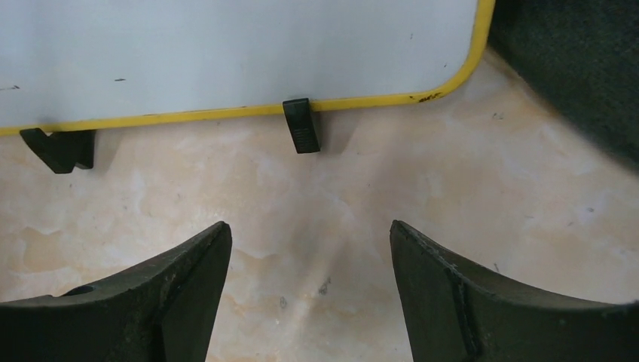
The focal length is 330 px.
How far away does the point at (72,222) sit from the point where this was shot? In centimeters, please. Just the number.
21.2
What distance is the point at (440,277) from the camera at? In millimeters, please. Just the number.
93
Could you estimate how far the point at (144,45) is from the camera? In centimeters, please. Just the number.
15.0
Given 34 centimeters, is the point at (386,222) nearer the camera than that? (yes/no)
Yes
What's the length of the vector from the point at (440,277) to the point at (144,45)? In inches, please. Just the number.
6.2
